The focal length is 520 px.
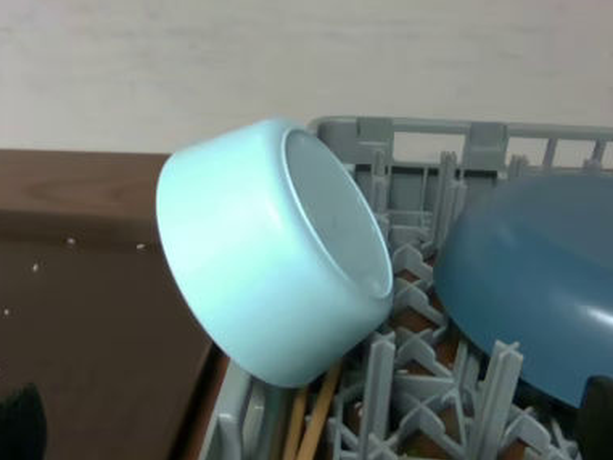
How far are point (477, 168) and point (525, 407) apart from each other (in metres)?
0.225

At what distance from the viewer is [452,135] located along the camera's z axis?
471 millimetres

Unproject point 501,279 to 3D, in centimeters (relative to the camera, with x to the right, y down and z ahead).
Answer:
(9.5, 2.4, 25.4)

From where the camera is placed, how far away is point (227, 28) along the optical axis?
557 mm

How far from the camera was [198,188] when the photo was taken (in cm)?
19.9

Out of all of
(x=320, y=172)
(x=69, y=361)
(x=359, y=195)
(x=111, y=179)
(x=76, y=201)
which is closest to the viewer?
(x=320, y=172)

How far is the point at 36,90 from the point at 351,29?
370mm

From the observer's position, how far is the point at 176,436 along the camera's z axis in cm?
28.7

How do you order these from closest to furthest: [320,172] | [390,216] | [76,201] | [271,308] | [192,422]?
[271,308]
[320,172]
[192,422]
[390,216]
[76,201]

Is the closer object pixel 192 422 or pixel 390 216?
pixel 192 422

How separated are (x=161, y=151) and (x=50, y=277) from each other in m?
0.259

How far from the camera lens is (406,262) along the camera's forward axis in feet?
1.364

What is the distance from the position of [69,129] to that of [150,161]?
0.110 m

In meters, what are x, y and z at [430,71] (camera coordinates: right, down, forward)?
(0.134, -0.171, 0.562)

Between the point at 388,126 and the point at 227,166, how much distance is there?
0.896ft

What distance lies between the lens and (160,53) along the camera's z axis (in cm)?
57.7

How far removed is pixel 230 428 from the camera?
0.597 feet

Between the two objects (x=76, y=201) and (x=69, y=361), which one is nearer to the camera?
(x=69, y=361)

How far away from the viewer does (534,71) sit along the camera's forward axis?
0.554m

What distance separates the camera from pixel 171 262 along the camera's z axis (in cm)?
19.2

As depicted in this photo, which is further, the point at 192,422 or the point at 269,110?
the point at 269,110

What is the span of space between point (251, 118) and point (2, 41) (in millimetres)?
289

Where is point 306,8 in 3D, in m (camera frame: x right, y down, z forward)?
(0.000, -0.230, 0.542)
